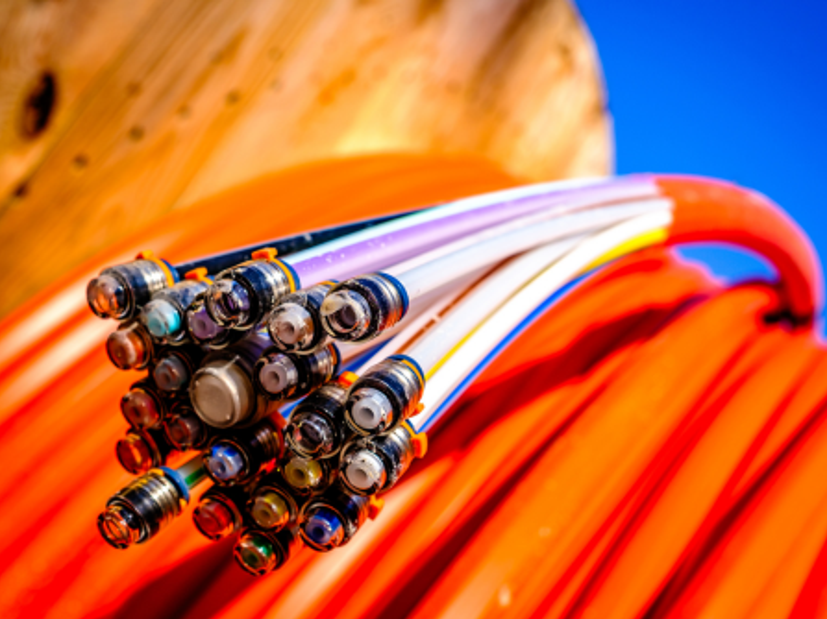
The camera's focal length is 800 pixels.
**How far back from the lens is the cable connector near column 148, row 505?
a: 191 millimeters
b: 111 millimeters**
a

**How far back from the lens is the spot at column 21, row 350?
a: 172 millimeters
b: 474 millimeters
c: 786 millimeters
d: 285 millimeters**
d

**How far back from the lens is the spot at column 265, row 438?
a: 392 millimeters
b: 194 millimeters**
b

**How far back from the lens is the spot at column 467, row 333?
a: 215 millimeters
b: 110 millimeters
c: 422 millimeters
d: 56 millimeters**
a

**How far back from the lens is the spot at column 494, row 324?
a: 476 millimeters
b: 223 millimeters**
b

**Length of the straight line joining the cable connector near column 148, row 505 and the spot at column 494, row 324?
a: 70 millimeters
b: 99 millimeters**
b

